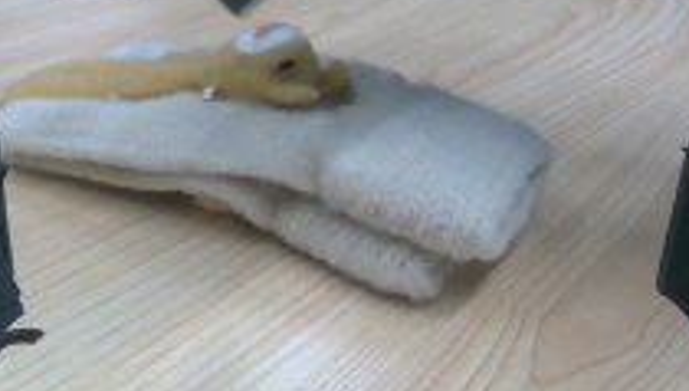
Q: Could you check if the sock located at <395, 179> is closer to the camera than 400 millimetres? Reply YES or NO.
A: YES
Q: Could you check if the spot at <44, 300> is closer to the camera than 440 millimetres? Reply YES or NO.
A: YES
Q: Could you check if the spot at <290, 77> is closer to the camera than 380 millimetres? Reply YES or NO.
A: YES
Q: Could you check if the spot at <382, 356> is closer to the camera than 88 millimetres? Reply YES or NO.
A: NO
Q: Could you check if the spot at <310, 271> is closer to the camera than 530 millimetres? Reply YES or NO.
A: YES
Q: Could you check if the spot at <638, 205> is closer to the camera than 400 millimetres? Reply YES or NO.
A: YES
